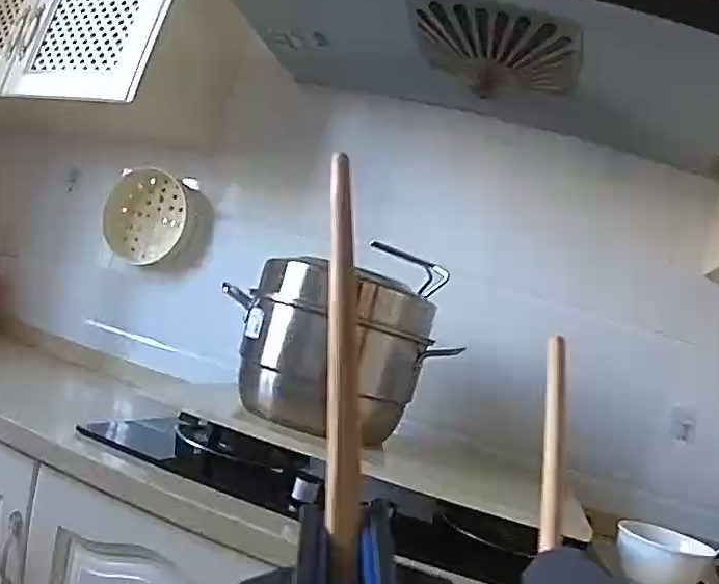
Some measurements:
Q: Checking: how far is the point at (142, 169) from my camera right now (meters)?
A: Approx. 1.369 meters
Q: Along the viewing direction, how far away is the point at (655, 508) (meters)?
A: Approx. 1.072 meters
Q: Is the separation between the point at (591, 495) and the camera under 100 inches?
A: Yes
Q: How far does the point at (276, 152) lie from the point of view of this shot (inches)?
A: Approx. 53.5 inches
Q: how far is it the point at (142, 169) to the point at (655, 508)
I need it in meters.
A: Approx. 1.286 meters
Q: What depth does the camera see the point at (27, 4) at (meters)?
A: Approx. 1.226 meters
